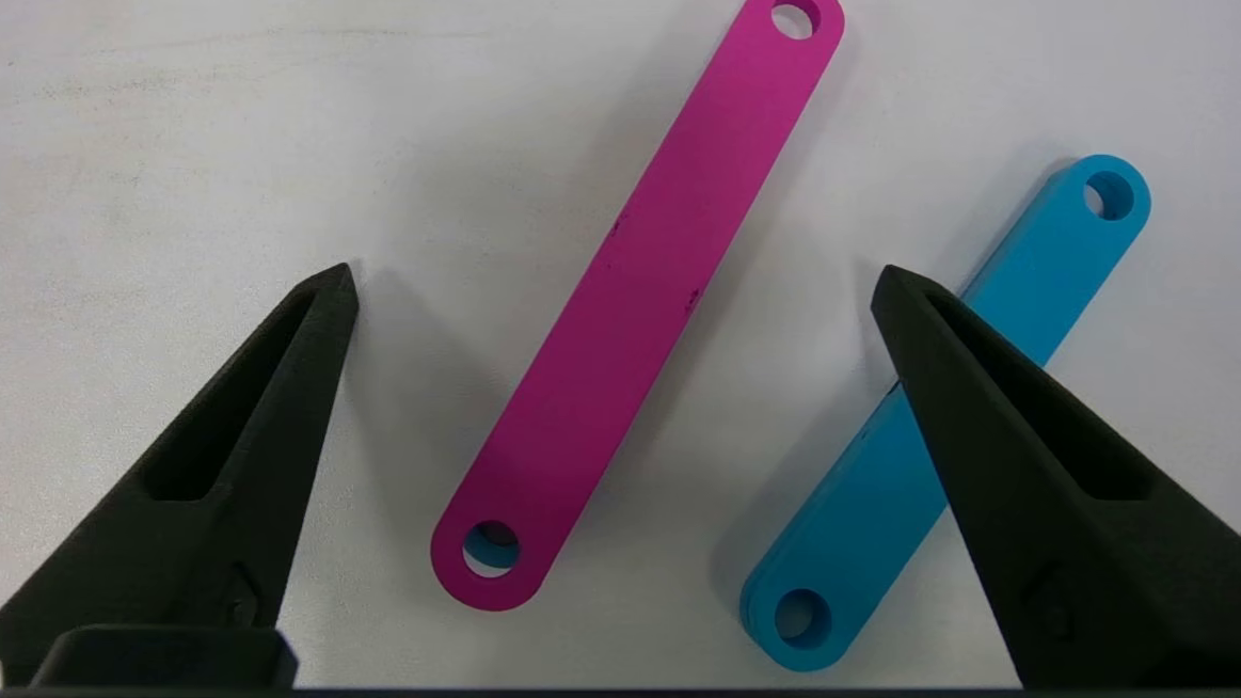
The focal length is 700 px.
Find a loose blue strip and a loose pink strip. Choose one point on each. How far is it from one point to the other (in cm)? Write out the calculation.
Loose blue strip: at (882, 487), depth ≈ 12.2 cm
Loose pink strip: at (638, 294), depth ≈ 12.1 cm
Offset across the image ≈ 5.5 cm
Depth offset = 12.2 - 12.1 = 0.1 cm
Total distance = √(offset across the image² + depth offset²) = √(5.5² + 0.1²) = 5.5 cm
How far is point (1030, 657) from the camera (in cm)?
8.5
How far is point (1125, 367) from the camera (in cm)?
13.8
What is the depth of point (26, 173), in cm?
13.0
